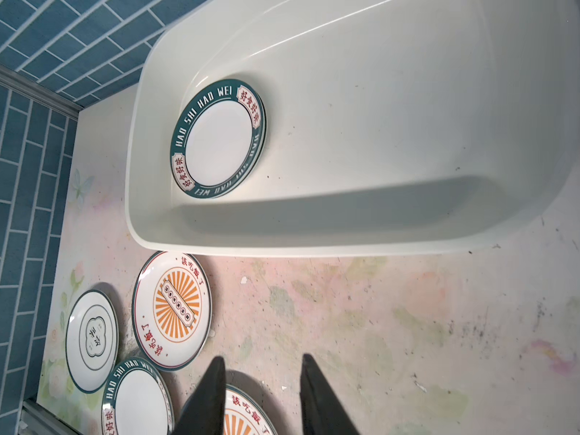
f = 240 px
Which side edge of the frame is the teal plate located at column 138, row 403 closest to: right or left?
left
Suppose two grippers wait at opposite side edges of the image. Which one, left or right, has the longer reach to the teal plate located at column 138, row 403?
right
